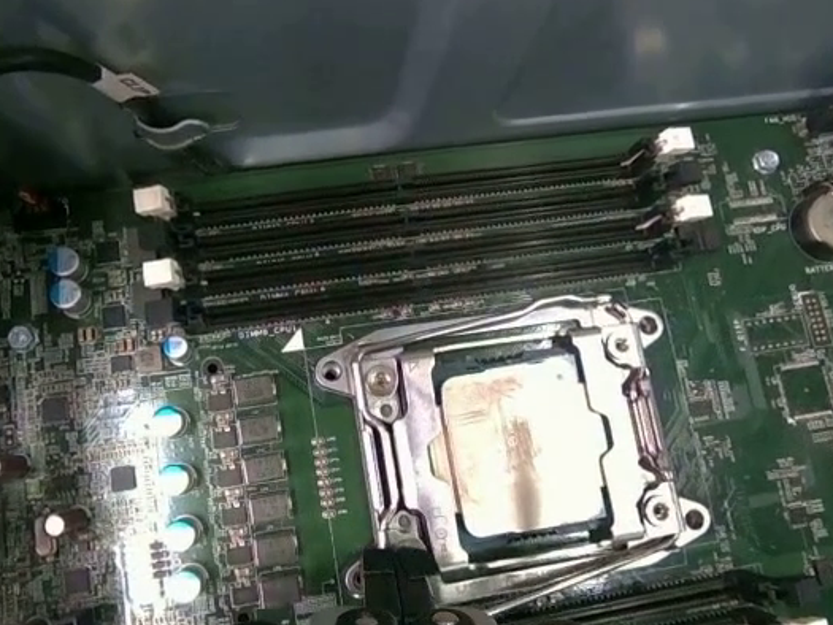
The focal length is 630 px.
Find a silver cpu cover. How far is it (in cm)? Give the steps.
Position in the image: (511, 433)
Edges: (366, 477), (657, 417)
Size in pixels = √((657 - 366)² + (477 - 417)²) = 297 px
Physical size ≈ 8.3 cm
Depth = focal length × physical size / size in pixels = 630 × 8.3 / 297 = 17.6 cm
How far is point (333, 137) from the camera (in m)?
0.18
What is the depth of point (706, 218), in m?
0.18
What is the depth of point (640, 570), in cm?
17.2
